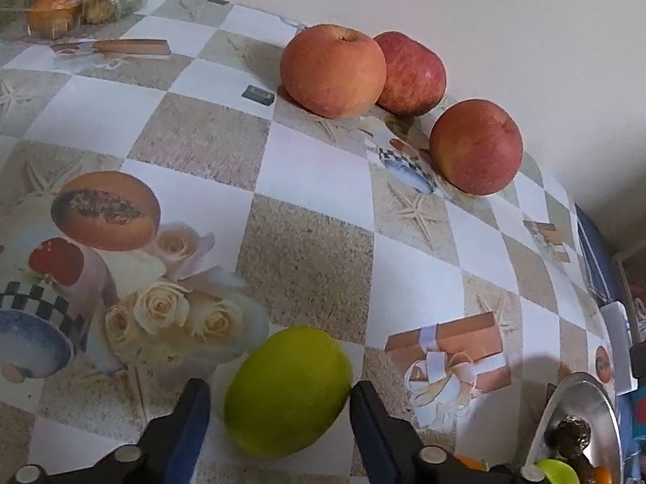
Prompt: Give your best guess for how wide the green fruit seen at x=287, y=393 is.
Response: 5 cm

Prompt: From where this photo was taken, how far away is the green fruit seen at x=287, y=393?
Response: 11 cm

